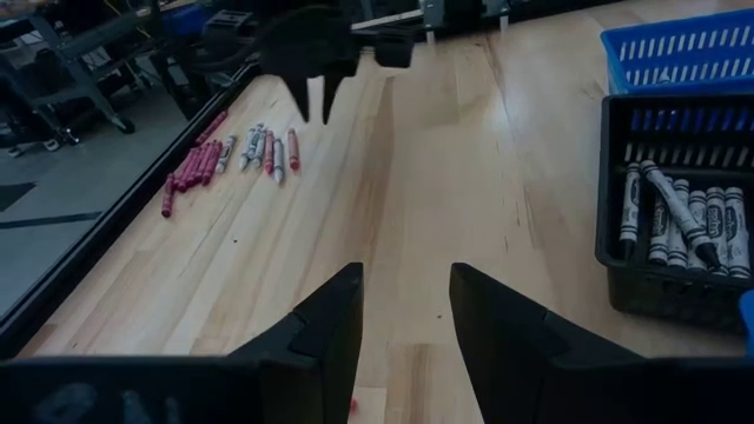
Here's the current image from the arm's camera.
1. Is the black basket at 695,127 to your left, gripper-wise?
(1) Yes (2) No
2
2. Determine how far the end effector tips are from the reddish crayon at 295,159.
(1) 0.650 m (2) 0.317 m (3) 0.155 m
2
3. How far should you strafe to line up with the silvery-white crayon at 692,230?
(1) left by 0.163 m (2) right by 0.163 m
2
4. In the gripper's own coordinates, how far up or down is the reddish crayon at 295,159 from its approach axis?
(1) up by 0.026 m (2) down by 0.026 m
2
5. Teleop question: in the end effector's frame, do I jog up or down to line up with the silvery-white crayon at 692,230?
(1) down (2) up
1
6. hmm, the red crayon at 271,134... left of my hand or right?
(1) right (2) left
2
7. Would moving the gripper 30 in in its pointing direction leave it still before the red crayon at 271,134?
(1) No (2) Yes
1
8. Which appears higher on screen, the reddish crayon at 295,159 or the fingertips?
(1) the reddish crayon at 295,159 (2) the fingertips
1
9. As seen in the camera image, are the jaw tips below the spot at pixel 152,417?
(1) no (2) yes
1
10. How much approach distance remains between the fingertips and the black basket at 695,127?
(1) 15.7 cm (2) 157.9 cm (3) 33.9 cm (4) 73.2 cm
1
